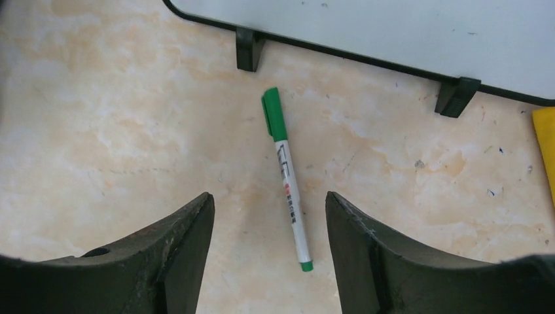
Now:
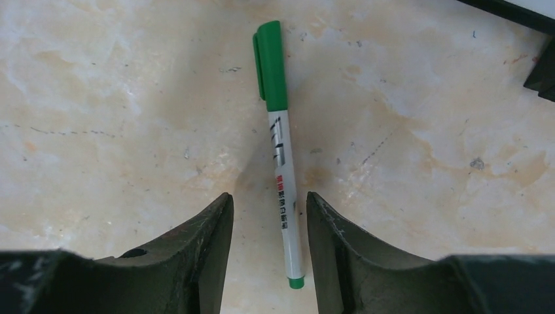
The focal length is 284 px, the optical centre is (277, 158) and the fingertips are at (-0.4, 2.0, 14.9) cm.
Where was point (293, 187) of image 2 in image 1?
[297, 191]
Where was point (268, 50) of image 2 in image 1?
[271, 103]
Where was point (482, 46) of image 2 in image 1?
[403, 91]
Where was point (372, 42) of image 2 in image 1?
[335, 95]
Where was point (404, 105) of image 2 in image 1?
[363, 131]
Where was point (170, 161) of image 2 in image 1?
[208, 185]
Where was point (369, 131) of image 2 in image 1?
[343, 149]
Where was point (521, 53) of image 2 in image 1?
[427, 93]
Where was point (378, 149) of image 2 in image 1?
[351, 161]
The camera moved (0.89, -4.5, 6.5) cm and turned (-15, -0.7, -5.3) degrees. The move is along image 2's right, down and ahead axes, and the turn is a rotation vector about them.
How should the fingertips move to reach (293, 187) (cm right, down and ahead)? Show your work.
Match in image 1: (297, 191)
Lens distortion: small
Corrected for the turn = (297, 191) rotated by (15, 0.7, 5.3) degrees = (301, 118)
Parallax in y = 118 - 187 = -69 px
Pixels from centre = 118 - 158 = -40 px
Depth = (focal length * move down - pixels from centre * move ahead) / parallax = (284 * (-4.5) - (-40) * 6.5) / (-69) = (-1278 - (-260)) / (-69) = -1018 / (-69) = 14.8 cm
Right of the camera = (x - centre x) * depth / focal length = (293 - 277) * 14.8 / 284 = 0.8 cm
Down from the camera = (y - centre y) * depth / focal length = (187 - 158) * 14.8 / 284 = 1.5 cm
From the fingertips = (right, down, depth) - fingertips = (0.8, 1.5, 14.8) - (-0.4, 2.0, 14.9) = (1.2, -0.5, -0.1) cm
Between the fingers? yes
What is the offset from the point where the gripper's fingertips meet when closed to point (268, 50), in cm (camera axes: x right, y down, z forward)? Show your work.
Match in image 1: (271, 103)
Lens distortion: small
Corrected for the turn = (271, 103) rotated by (15, 0.7, 5.3) degrees = (283, 20)
Parallax in y = 20 - 50 = -30 px
Pixels from centre = 20 - 158 = -138 px
Depth = (focal length * move down - pixels from centre * move ahead) / parallax = (284 * (-4.5) - (-138) * 6.5) / (-30) = (-1278 - (-897)) / (-30) = -381 / (-30) = 12.7 cm
Right of the camera = (x - centre x) * depth / focal length = (268 - 277) * 12.7 / 284 = -0.4 cm
Down from the camera = (y - centre y) * depth / focal length = (50 - 158) * 12.7 / 284 = -4.8 cm
From the fingertips = (right, down, depth) - fingertips = (-0.4, -4.8, 12.7) - (-0.4, 2.0, 14.9) = (0.0, -6.8, -2.2) cm
Between the fingers? no
